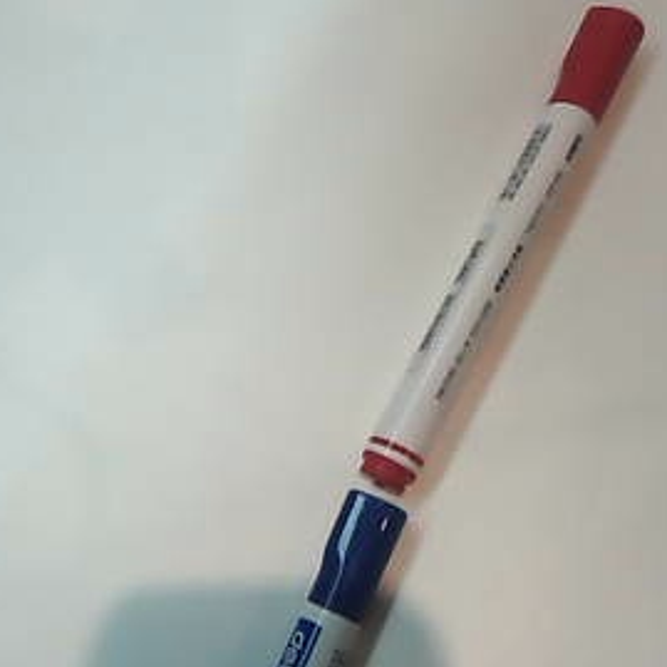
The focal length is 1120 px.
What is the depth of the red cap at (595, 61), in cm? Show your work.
Physical size ≈ 2.8 cm
Endpoints: (575, 102), (621, 11)
Size in pixels = √((621 − 575)² + (102 − 11)²) = 102 px
Distance from the camera = focal length × physical size ÷ size in pixels = 1120 × 2.8 ÷ 102 = 30.7 cm
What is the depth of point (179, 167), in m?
0.333
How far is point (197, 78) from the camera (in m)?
0.340
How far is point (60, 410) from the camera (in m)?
0.319
